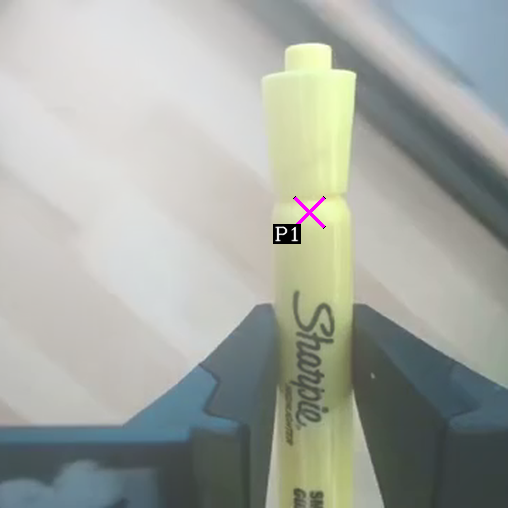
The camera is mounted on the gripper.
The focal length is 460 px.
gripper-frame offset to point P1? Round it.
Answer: left 0.00 m, then up 0.03 m, then back 0.01 m
